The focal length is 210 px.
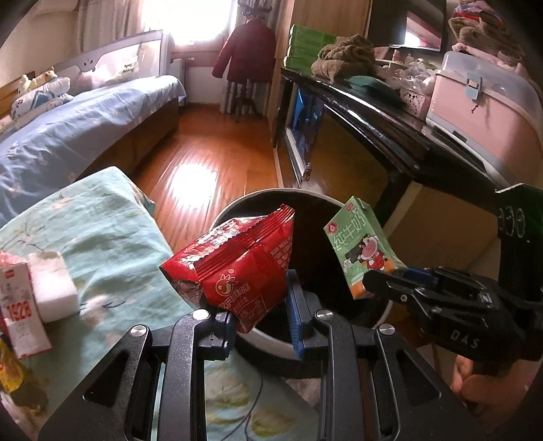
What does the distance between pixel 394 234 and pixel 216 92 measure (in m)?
2.522

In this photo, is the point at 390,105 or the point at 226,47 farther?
the point at 226,47

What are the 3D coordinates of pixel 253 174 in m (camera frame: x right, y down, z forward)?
(-0.049, -0.292, 1.251)

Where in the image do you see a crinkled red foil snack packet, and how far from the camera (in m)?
[237, 268], 0.092 m

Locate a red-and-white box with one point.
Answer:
(17,309)

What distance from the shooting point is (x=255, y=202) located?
9.87 inches

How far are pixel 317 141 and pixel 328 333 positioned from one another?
21.42 inches

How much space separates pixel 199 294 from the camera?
3.41 inches

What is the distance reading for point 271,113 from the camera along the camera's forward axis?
186.9 centimetres

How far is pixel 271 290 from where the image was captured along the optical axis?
100mm

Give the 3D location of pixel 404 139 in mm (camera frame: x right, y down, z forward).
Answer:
(171, -100, 193)

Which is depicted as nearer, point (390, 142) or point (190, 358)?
point (190, 358)

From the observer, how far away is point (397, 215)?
0.810 ft

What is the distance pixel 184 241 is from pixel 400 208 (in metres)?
0.790

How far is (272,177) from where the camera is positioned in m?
1.254

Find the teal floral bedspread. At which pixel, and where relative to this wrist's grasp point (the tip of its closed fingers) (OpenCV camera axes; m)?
[101,231], offset (-0.199, -0.025, 0.076)

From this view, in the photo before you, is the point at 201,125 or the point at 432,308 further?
the point at 201,125

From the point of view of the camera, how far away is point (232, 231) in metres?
0.111

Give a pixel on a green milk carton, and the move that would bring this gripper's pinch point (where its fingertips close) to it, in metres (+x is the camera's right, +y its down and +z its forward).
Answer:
[361, 248], offset (0.084, -0.014, 0.031)

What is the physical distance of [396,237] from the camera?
0.261 metres

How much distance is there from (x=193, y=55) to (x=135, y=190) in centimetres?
241.9

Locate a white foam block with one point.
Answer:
(51, 288)
